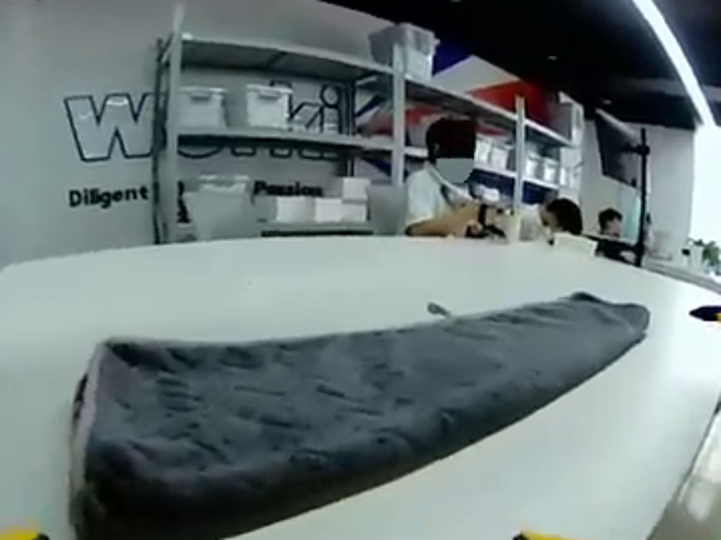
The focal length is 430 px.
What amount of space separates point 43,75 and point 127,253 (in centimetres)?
194.1

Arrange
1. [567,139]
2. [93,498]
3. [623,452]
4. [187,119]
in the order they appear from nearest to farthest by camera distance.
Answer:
[93,498], [623,452], [187,119], [567,139]

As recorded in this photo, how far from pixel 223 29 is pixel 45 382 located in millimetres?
2924

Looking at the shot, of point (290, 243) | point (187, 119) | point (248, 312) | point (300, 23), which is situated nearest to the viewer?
point (248, 312)

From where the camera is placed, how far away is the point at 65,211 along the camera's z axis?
6.887 feet

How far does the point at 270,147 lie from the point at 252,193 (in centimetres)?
36.1

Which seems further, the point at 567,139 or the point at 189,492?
the point at 567,139

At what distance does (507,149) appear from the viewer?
12.079ft

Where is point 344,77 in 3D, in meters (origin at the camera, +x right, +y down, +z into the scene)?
(-0.075, -1.427, 2.893)

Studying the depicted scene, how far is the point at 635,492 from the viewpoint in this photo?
0.201 m

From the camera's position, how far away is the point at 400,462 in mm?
216

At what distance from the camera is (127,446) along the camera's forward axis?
151 millimetres

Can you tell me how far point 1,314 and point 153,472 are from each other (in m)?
0.541

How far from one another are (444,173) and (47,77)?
7.645ft

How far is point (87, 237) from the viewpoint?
2222 millimetres

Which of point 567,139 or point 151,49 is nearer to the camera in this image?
point 151,49

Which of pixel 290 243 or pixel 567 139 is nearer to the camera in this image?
pixel 290 243

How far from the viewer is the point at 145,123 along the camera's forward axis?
2.324 m

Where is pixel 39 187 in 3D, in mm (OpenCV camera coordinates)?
(-1847, -590, 1953)

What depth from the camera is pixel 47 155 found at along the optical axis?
6.411ft

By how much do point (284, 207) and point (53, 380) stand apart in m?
2.265

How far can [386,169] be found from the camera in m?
3.396

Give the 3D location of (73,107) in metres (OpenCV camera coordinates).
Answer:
(-1.659, -1.088, 2.009)
